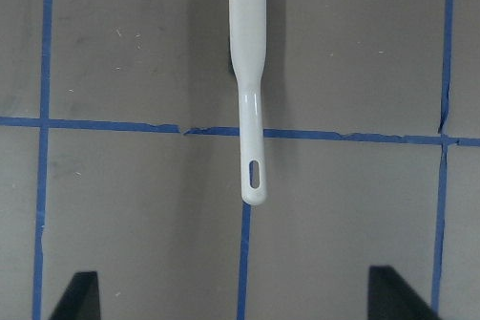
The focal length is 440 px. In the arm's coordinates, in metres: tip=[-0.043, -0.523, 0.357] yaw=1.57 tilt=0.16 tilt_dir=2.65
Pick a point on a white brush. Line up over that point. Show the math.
White brush: at (246, 71)
Spot straight below the gripper: (188, 180)
Gap right in the picture ≈ 0.060 m
Gap up in the picture ≈ 0.118 m
Picture right, in the arm's axes = (cos(yaw), sin(yaw)) = (cos(1.57), sin(1.57)) = (0.001, 1.000)
Picture up, in the arm's axes = (-sin(yaw), cos(yaw)) = (-1.000, 0.001)
Move = gap right × picture right + gap up × picture up = 0.060 × (0.001, 1.000) + 0.118 × (-1.000, 0.001) = (-0.118, 0.060) m
New position = tip + move = (-0.043, -0.523) + (-0.118, 0.060) = (-0.161, -0.463) m
Distance to move = √((-0.118)² + 0.060²) = 0.132 m
Already lined up (within 0.02 m)? 0.132 ≥ 0.02, so no
